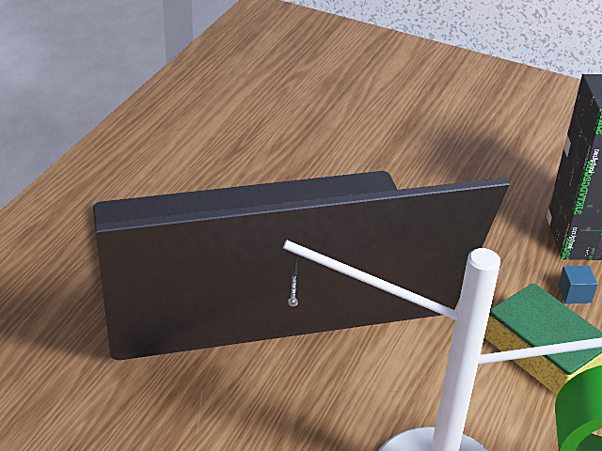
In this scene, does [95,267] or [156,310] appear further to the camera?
[95,267]

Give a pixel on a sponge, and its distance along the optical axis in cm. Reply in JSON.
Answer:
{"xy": [539, 328], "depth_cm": 97.0}

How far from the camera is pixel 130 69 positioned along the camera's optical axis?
2.62m

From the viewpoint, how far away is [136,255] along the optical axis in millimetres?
829

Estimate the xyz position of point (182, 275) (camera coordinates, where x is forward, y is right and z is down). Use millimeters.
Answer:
(869, -101, 43)

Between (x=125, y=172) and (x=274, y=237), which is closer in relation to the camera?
(x=274, y=237)

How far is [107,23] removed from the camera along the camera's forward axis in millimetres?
2786

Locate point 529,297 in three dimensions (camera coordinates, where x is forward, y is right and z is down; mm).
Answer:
(1002, 223, 70)

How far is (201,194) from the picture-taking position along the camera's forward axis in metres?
1.15

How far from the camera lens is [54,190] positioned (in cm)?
116.4

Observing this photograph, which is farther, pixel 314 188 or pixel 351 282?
pixel 314 188

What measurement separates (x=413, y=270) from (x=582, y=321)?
176 mm

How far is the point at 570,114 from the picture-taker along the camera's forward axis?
1.32 metres

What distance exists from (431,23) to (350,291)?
0.67 meters

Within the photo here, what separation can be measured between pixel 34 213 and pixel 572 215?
58.0 cm

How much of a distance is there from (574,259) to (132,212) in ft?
1.58

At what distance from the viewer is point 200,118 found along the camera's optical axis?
50.55 inches

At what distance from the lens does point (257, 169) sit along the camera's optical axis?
1208 mm
